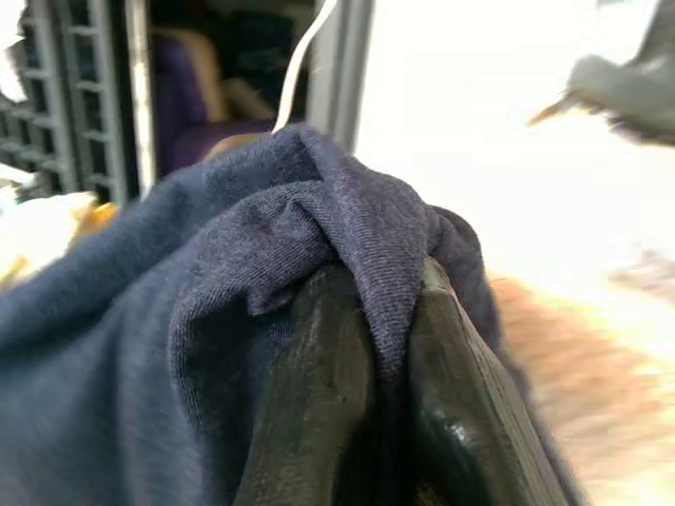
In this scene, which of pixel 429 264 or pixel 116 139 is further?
pixel 116 139

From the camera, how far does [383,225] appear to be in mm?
76

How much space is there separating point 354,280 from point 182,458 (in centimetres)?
5.5

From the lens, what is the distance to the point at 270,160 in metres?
0.106

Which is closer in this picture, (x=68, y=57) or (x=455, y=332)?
(x=455, y=332)

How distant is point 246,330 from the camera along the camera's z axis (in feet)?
0.276

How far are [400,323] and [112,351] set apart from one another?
7.7 cm

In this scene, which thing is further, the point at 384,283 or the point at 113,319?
the point at 113,319

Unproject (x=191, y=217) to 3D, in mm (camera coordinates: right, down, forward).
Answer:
(-39, -8, 114)

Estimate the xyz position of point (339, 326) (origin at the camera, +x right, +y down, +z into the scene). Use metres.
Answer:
(0.000, 0.012, 0.064)

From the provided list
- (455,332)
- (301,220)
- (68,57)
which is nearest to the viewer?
(455,332)

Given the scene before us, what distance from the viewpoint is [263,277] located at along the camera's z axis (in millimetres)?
78

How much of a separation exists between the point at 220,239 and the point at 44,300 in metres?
0.062

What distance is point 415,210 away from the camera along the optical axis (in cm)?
8.6

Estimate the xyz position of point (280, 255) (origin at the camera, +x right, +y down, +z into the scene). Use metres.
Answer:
(-0.011, 0.001, 0.079)

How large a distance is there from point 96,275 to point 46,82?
128.0 centimetres

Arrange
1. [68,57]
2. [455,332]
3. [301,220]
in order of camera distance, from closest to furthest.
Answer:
[455,332], [301,220], [68,57]

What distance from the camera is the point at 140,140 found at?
1.214m

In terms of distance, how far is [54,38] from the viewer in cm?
106.6

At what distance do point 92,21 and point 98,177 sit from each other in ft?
1.319

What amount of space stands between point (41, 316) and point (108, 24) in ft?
3.967

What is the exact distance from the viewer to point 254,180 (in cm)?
10.8

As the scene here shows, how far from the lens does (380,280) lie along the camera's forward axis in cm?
6.9
